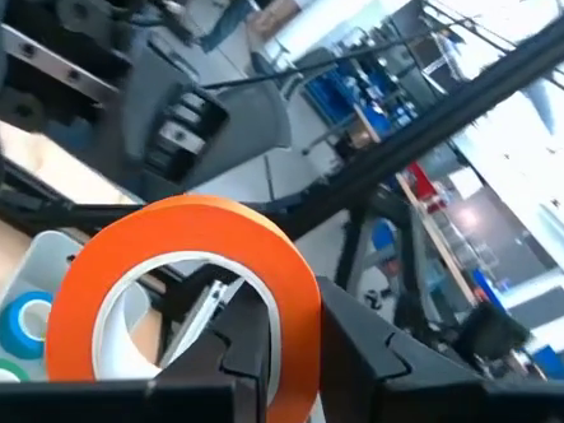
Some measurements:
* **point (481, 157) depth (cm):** 477
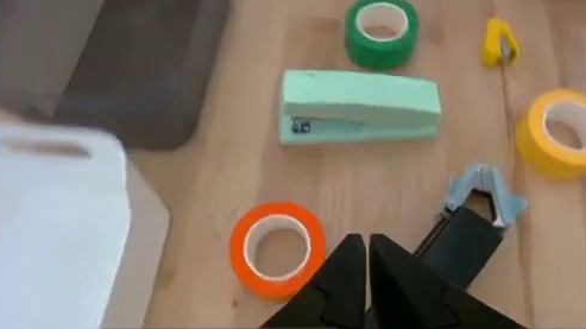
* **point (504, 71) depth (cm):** 31
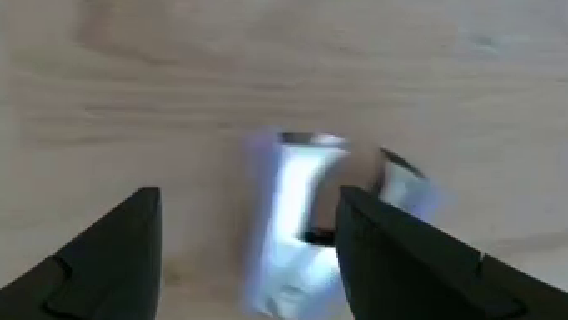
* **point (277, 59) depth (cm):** 15
